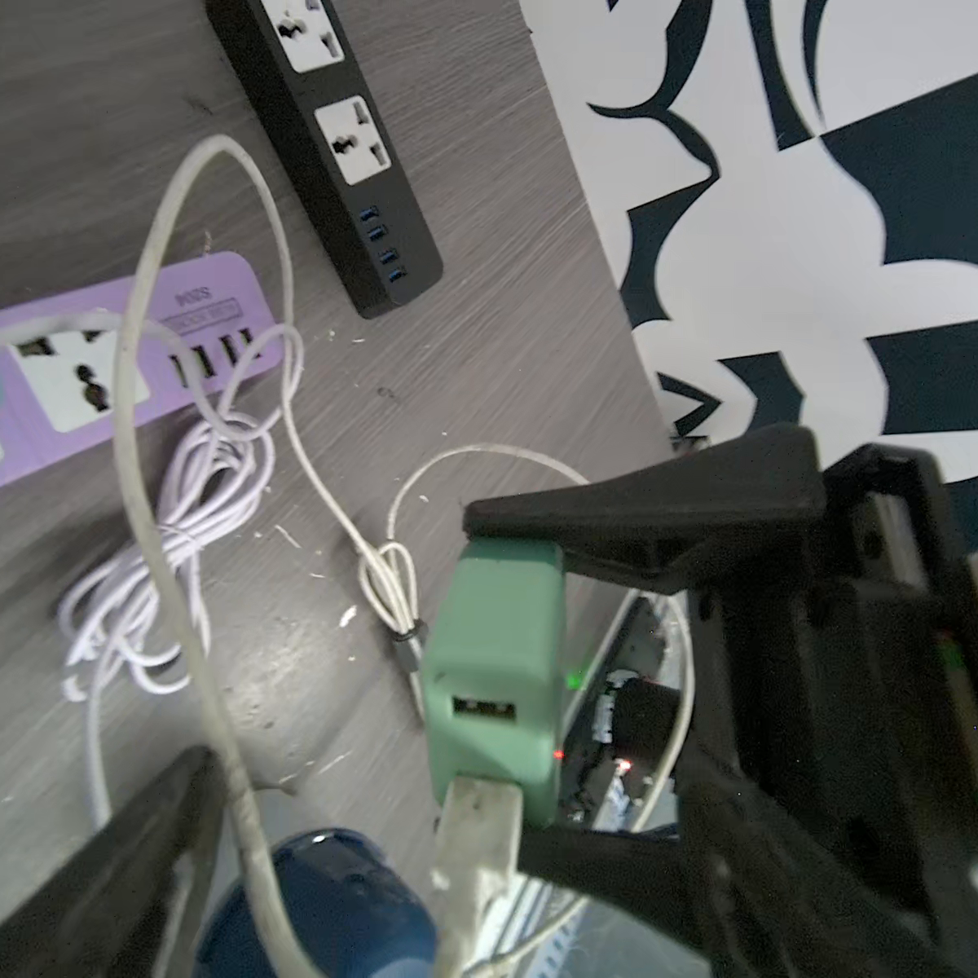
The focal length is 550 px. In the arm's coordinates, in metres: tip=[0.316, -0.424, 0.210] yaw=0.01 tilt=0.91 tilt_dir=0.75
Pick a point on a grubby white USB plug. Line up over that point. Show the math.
Grubby white USB plug: at (475, 825)
Where the gripper would land: (437, 779)
Error right in the image ≈ 0.001 m
Error up in the image ≈ -0.005 m
Image right, in the arm's axes = (cos(yaw), sin(yaw)) = (cos(0.01), sin(0.01)) = (1.000, 0.010)
Image up, in the arm's axes = (-sin(yaw), cos(yaw)) = (-0.010, 1.000)
Move = error right × image right + error up × image up = 0.001 × (1.000, 0.010) + (-0.005) × (-0.010, 1.000) = (0.001, -0.005) m
Goal = tip + move = (0.316, -0.424) + (0.001, -0.005) = (0.317, -0.429) m
Length of the move = √(0.001² + (-0.005)²) = 0.005 m
Lined up before the move (within 0.02 m)? 0.005 < 0.02, so yes
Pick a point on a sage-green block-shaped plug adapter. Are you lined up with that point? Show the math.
Sage-green block-shaped plug adapter: at (486, 610)
Where the gripper would land: (437, 779)
Error right in the image ≈ 0.007 m
Error up in the image ≈ 0.027 m
Image right, in the arm's axes = (cos(yaw), sin(yaw)) = (cos(0.01), sin(0.01)) = (1.000, 0.010)
Image up, in the arm's axes = (-sin(yaw), cos(yaw)) = (-0.010, 1.000)
Move = error right × image right + error up × image up = 0.007 × (1.000, 0.010) + 0.027 × (-0.010, 1.000) = (0.007, 0.027) m
Goal = tip + move = (0.316, -0.424) + (0.007, 0.027) = (0.323, -0.397) m
Length of the move = √(0.007² + 0.027²) = 0.028 m
Lined up (within 0.02 m)? 0.028 ≥ 0.02, so no
